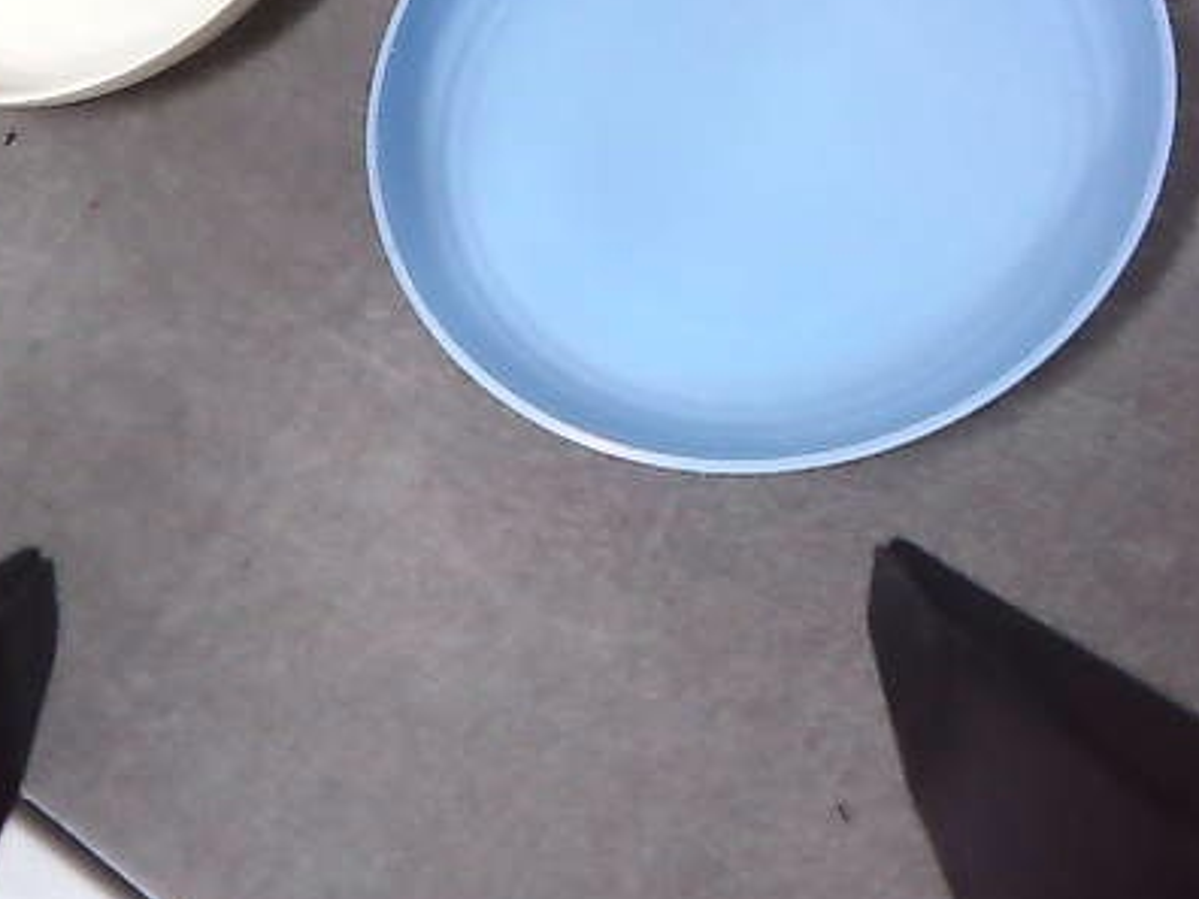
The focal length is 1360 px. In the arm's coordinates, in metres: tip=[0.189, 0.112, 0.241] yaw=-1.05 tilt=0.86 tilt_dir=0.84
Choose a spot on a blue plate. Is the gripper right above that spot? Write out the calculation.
Blue plate: at (776, 116)
Spot straight below the gripper: (779, 776)
Offset right in the image ≈ 0.015 m
Offset up in the image ≈ 0.163 m
Image right, in the arm's axes = (cos(yaw), sin(yaw)) = (cos(-1.05), sin(-1.05)) = (0.498, -0.867)
Image up, in the arm's axes = (-sin(yaw), cos(yaw)) = (0.867, 0.498)
Move = offset right * image right + offset up * image up = 0.015 * (0.498, -0.867) + 0.163 * (0.867, 0.498) = (0.149, 0.068) m
Target = tip + move = (0.189, 0.112) + (0.149, 0.068) = (0.338, 0.180) m
Length of the move = sqrt(0.149^2 + 0.068^2) = 0.164 m
Lined up (within 0.02 m)? 0.164 >= 0.02, so no
